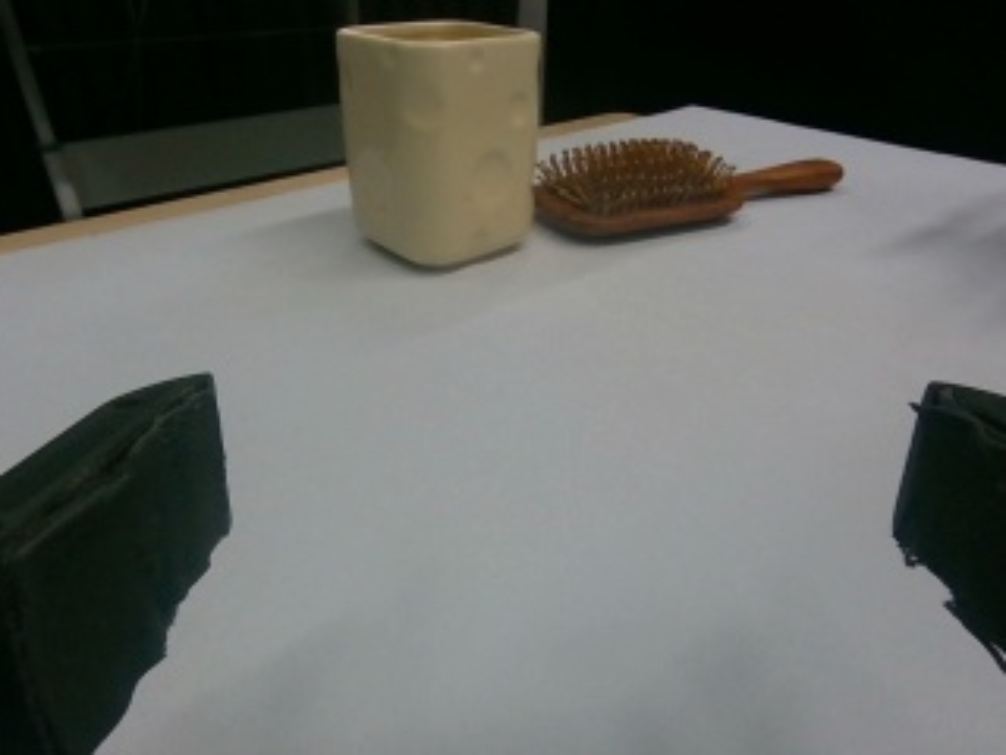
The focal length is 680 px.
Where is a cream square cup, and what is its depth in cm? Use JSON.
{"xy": [438, 77], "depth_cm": 30.4}
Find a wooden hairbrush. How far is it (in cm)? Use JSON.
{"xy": [636, 184], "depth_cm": 40.8}
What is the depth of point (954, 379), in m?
0.276
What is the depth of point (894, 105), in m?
1.176
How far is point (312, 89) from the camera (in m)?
1.787
